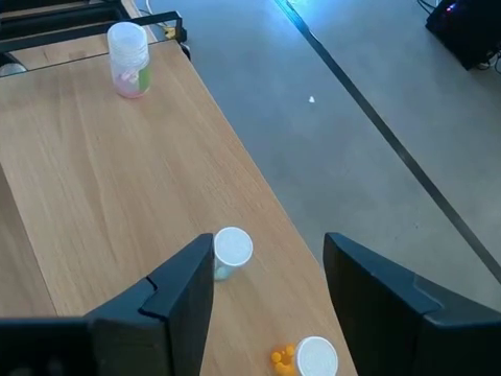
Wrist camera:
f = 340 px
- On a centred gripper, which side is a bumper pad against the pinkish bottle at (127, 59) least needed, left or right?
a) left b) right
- b
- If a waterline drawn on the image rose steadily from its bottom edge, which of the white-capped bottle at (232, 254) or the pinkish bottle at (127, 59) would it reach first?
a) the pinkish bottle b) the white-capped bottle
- b
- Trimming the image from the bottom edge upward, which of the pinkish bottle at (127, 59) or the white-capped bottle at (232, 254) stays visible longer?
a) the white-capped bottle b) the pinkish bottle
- b
